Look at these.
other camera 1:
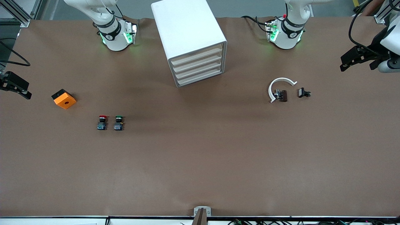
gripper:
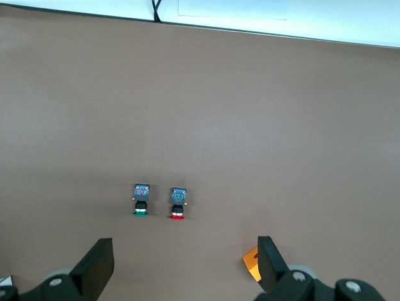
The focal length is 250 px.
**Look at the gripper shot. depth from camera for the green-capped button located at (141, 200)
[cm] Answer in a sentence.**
The green-capped button located at (141, 200) lies at roughly 61.0 centimeters from the camera.

